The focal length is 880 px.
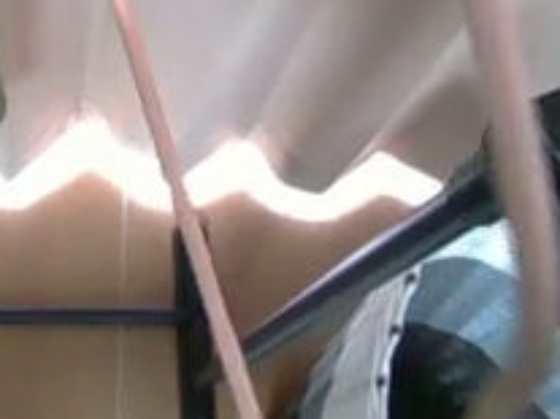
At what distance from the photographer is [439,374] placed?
1044 millimetres

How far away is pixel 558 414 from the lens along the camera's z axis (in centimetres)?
100.8

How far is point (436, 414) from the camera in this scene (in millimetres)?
1048

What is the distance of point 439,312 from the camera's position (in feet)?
3.263
